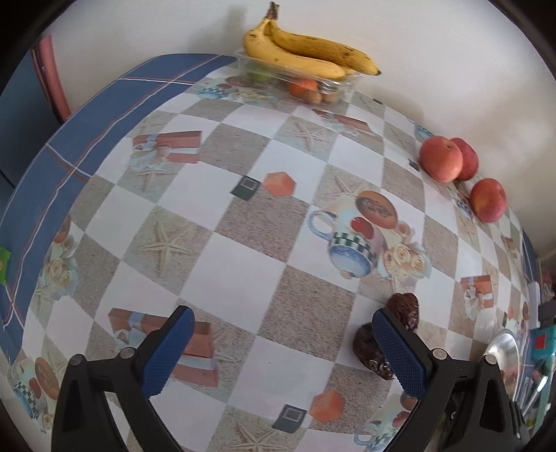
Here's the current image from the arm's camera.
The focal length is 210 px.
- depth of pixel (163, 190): 17 cm.
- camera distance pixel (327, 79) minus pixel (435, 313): 4 cm.
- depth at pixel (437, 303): 17 cm.
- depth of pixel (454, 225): 21 cm.
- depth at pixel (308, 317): 15 cm.
